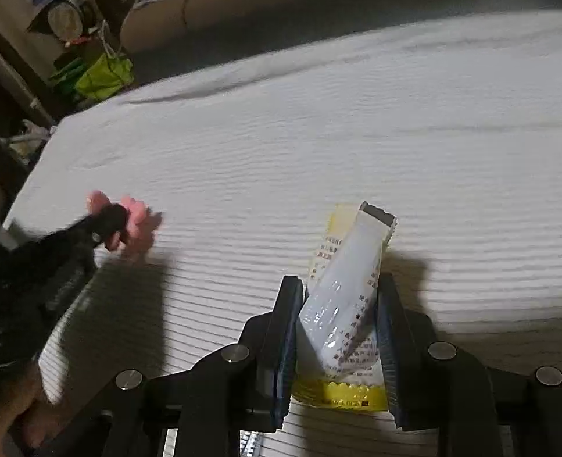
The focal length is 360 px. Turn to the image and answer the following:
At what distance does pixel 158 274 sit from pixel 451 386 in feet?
0.674

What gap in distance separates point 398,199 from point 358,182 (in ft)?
0.089

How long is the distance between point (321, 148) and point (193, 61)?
0.833 meters

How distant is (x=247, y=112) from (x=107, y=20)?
3.421 feet

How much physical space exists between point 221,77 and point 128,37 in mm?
826

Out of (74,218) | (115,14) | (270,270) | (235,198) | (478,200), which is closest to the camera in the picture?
(478,200)

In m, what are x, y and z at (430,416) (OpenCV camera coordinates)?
(0.029, 0.040, 0.063)

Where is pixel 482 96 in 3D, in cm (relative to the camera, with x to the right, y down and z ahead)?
(12.3, -8.1, 18.5)

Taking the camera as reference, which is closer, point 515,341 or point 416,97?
point 515,341

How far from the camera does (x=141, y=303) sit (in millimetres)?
225

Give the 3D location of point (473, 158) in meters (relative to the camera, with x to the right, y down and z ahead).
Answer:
(0.103, -0.036, 0.169)

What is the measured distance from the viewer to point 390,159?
0.195 m

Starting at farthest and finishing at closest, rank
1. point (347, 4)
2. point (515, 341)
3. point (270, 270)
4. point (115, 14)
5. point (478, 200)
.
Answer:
point (115, 14) → point (347, 4) → point (270, 270) → point (478, 200) → point (515, 341)

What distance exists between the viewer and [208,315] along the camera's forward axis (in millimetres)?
196

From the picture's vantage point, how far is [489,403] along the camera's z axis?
0.180ft

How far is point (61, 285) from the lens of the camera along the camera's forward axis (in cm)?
15.3

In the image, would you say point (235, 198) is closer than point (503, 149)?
No

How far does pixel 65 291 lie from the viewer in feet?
0.512

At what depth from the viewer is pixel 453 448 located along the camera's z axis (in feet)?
0.158

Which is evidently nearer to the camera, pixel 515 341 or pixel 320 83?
pixel 515 341

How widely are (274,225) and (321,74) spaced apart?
5.46 inches

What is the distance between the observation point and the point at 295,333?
10.4 cm

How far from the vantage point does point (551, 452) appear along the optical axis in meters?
0.041
